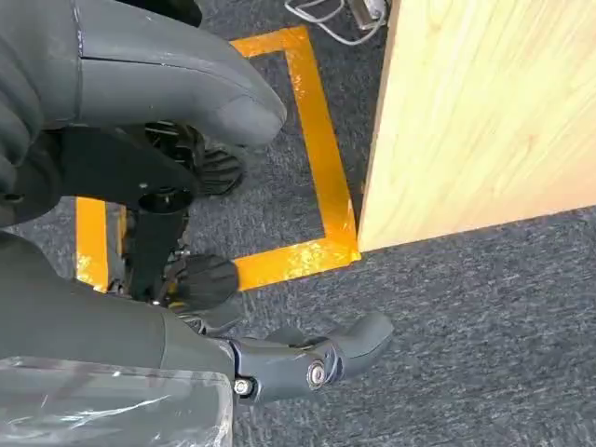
pixel (363, 237) depth value ... 716 mm.
viewer distance to pixel (183, 177) ... 364 mm.
pixel (514, 369) depth ... 699 mm.
pixel (519, 372) camera distance ... 697 mm.
3D dist pixel (265, 179) to pixel (277, 74) ... 273 mm.
foreground pick, pixel (176, 283) vs pixel (277, 74) ... Pixel (176, 283).
